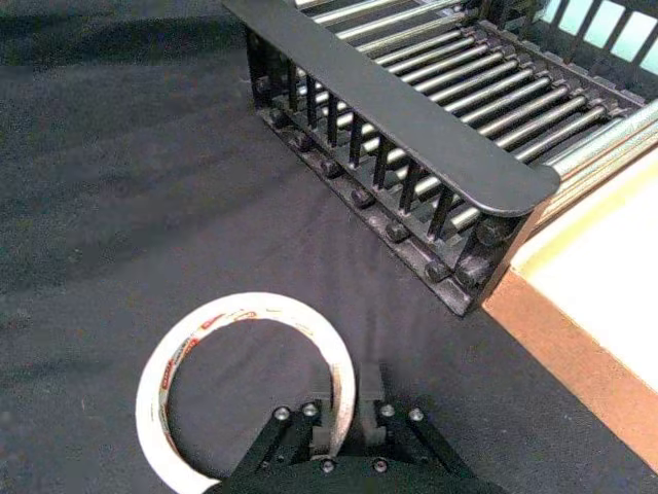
Would pixel (514, 196) be more than 7 cm from the camera in this shot?
Answer:
Yes
Which of these is closer to the viewer: pixel (462, 239) or pixel (114, 181)?
Answer:
Pixel (462, 239)
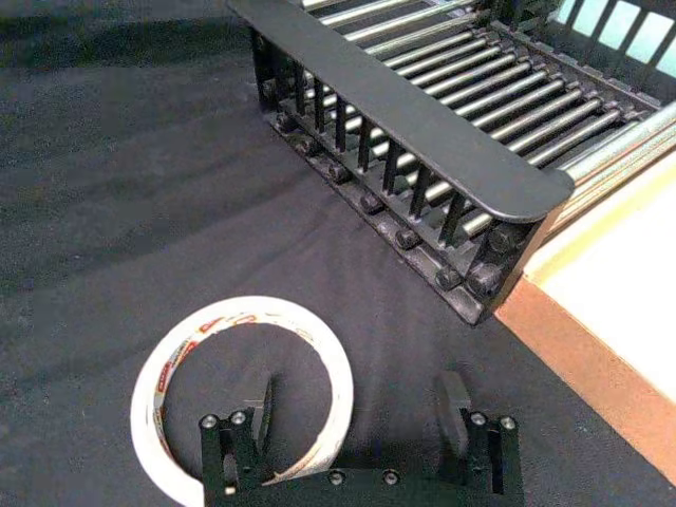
Would pixel (166, 167) be more than 14 cm from the camera in this shot?
Answer:
Yes
Which of these is closer to the viewer: pixel (34, 382) or pixel (239, 225)?
Answer:
Pixel (34, 382)
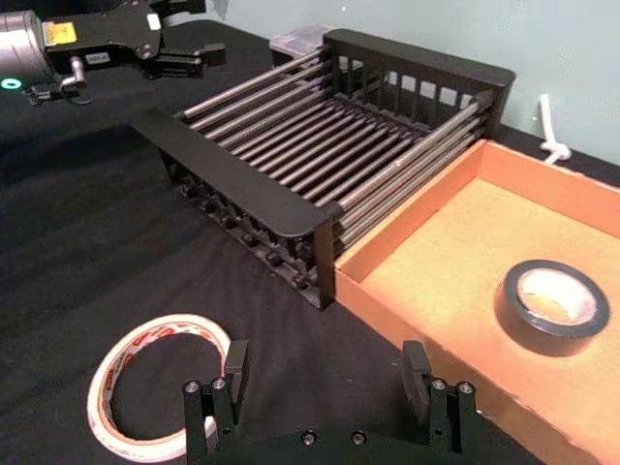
Would pixel (440, 418) be more than 7 cm from the camera in this shot?
Answer:
Yes
Which of these is closer to the viewer: pixel (316, 64) or pixel (58, 256)?
Answer:
Pixel (58, 256)
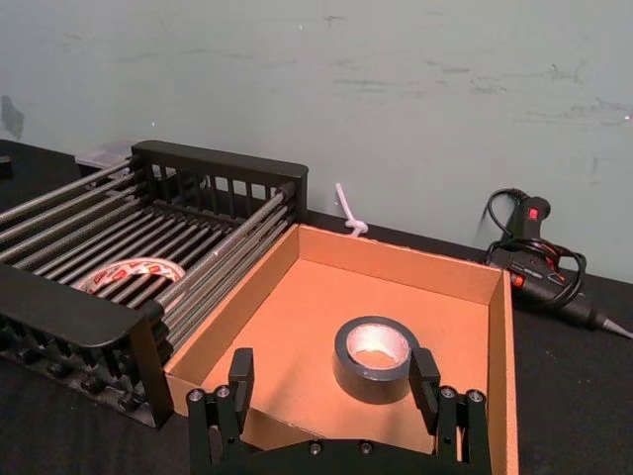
Would pixel (436, 281) be more than 50 cm from the camera in this shot?
Answer:
No
Which of these is closer to the viewer: pixel (275, 152) or pixel (26, 379)?
Answer:
Pixel (26, 379)
